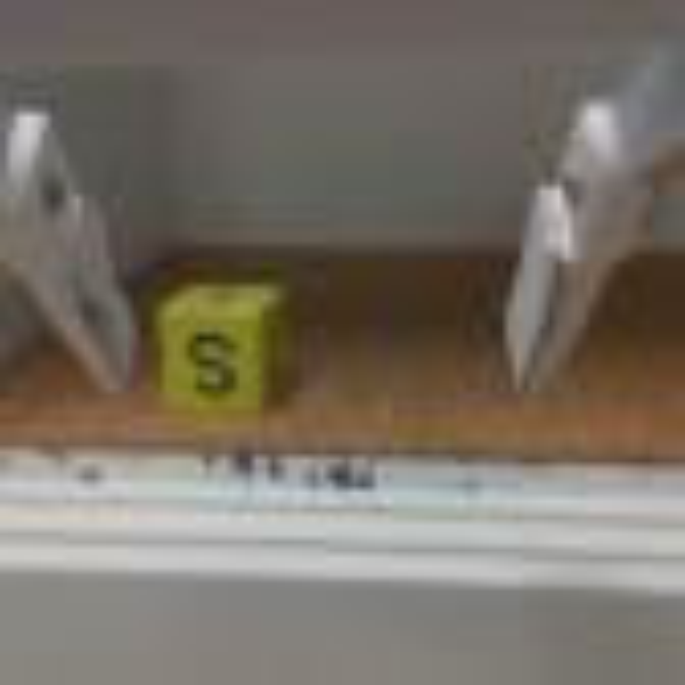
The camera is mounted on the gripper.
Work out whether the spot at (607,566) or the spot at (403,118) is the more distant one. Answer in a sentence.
Between the spot at (403,118) and the spot at (607,566), the one that lies farther from the camera is the spot at (403,118).
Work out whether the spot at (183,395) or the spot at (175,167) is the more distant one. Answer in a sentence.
Between the spot at (175,167) and the spot at (183,395), the one that lies farther from the camera is the spot at (175,167).
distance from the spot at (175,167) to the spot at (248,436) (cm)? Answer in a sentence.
Taking depth into account, the spot at (175,167) and the spot at (248,436) are 32.4 centimeters apart.
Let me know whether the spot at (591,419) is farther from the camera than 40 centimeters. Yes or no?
no
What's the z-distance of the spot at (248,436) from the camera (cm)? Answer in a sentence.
The image puts the spot at (248,436) at a depth of 27.1 centimeters.
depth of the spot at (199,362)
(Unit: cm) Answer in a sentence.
From the viewpoint of this photo, the spot at (199,362) is 28.4 centimeters away.
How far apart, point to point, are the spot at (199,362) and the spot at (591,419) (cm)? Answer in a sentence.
Going straight from the spot at (199,362) to the spot at (591,419) covers 13.0 centimeters.
